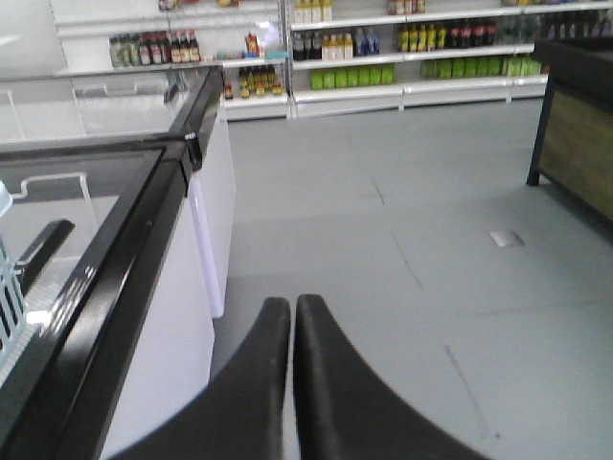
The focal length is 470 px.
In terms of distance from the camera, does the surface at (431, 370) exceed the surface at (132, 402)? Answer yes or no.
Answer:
Yes.
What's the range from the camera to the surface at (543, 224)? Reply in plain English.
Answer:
7.0 feet from the camera.
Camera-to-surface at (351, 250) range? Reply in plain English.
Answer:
6.7 feet from the camera.
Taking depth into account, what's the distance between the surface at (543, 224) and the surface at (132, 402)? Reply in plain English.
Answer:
Best guess: 6.8 feet.
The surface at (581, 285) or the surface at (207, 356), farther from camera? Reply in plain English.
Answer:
The surface at (581, 285) is deeper.
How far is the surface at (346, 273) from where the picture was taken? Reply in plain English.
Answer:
Roughly 6.2 feet from the viewpoint.
